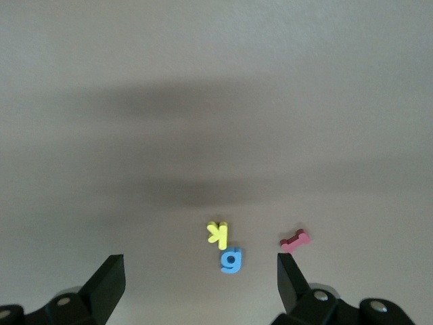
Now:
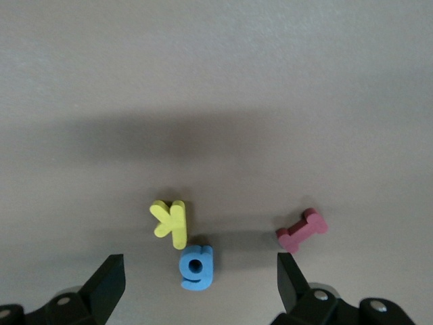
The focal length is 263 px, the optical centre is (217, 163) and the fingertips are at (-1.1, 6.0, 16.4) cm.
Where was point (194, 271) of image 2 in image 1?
[229, 262]
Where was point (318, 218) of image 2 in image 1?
[306, 235]
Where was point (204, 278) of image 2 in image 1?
[235, 266]
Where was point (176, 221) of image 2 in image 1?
[222, 234]
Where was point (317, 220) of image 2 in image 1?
[305, 236]
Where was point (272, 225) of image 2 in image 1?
[278, 237]
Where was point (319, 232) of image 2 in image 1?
[306, 243]
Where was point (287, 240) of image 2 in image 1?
[286, 247]
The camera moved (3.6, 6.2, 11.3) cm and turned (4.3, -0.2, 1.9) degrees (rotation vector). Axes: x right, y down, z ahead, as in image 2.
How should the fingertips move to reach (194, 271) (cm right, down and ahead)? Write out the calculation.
In image 1: (229, 262)
Lens distortion: small
Without the rotation = (229, 262) rotated by (-4.3, 0.2, -1.9) degrees = (234, 285)
Disparity in x = 234 - 194 = 40 px
Pixels from centre = 234 - 217 = 17 px
Depth = (focal length · move right - pixels from centre · move ahead) / disparity = (263 · 3.6 - 17 · 11.3) / 40 = (946.8 - 192.1) / 40 = 754.7 / 40 = 18.9 cm
Right of the camera = (x - centre x) · depth / focal length = (194 - 217) · 18.9 / 263 = -1.7 cm
Down from the camera = (y - centre y) · depth / focal length = (271 - 163) · 18.9 / 263 = 7.8 cm
Offset = (right, down, depth) - fingertips = (-1.7, 7.8, 18.9) - (-1.1, 6.0, 16.4) = (-0.6, 1.8, 2.5) cm
Would the fingertips close on that exact spot? no
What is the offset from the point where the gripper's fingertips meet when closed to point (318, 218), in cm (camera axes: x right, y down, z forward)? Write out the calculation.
In image 1: (306, 235)
Lens distortion: small
Without the rotation = (306, 235) rotated by (-4.3, 0.2, -1.9) degrees = (312, 254)
Disparity in y = 254 - 218 = 36 px
Pixels from centre = 254 - 163 = 91 px
Depth = (focal length · move down - pixels from centre · move ahead) / disparity = (263 · 6.2 - 91 · 11.3) / 36 = (1630.6 - 1028.3) / 36 = 602.3 / 36 = 16.7 cm
Right of the camera = (x - centre x) · depth / focal length = (318 - 217) · 16.7 / 263 = 6.4 cm
Down from the camera = (y - centre y) · depth / focal length = (218 - 163) · 16.7 / 263 = 3.5 cm
Offset = (right, down, depth) - fingertips = (6.4, 3.5, 16.7) - (-1.1, 6.0, 16.4) = (7.5, -2.5, 0.3) cm
Would the fingertips close on that exact spot? no
